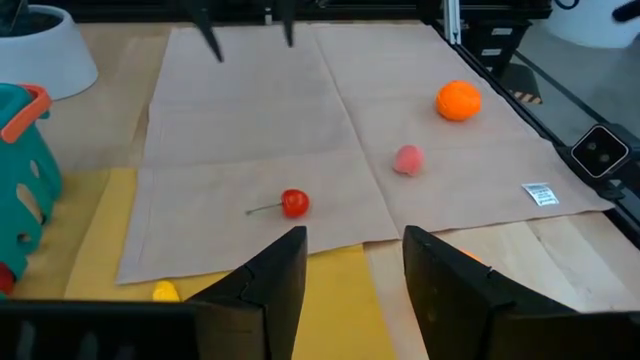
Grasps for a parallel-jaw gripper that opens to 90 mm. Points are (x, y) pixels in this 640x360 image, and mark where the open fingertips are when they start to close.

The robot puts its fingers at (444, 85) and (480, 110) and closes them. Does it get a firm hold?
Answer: No

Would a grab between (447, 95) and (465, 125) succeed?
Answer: Yes

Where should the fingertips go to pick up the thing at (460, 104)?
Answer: [[426, 99], [484, 119]]

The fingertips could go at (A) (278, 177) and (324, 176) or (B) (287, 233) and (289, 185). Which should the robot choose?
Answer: B

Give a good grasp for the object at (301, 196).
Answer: [[269, 209], [320, 207]]

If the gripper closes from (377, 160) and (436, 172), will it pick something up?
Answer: Yes

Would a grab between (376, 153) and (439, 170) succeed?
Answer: Yes

